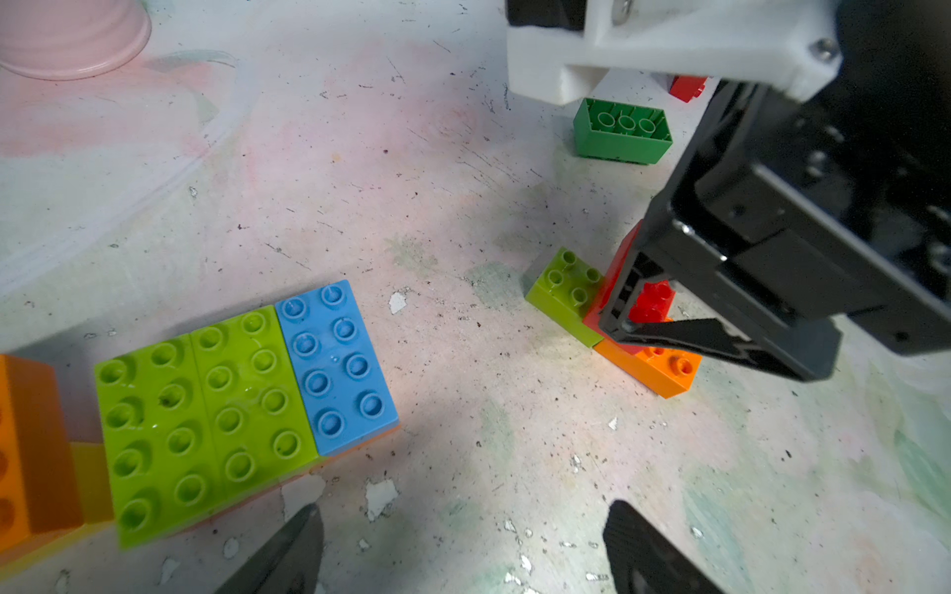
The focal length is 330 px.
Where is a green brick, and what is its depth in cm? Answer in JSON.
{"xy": [562, 291], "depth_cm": 18.4}
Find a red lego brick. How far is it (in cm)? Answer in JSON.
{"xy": [688, 87], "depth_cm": 28.0}
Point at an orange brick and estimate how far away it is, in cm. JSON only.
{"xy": [661, 368], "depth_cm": 17.7}
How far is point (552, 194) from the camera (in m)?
0.233
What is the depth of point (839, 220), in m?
0.071
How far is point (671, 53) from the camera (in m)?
0.084
